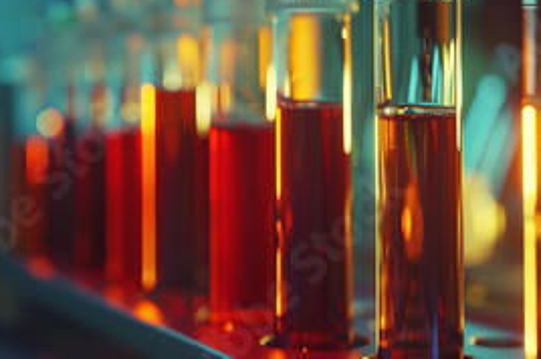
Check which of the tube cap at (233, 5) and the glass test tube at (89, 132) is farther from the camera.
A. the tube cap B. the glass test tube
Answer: B
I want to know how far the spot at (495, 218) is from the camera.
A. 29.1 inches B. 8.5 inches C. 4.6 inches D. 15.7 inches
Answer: D
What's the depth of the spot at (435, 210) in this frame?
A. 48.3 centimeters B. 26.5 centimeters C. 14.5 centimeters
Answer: B
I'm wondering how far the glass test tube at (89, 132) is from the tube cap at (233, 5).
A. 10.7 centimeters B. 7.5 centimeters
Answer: A
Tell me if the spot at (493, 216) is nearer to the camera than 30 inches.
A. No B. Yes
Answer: B
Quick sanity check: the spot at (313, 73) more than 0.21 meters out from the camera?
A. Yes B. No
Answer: A
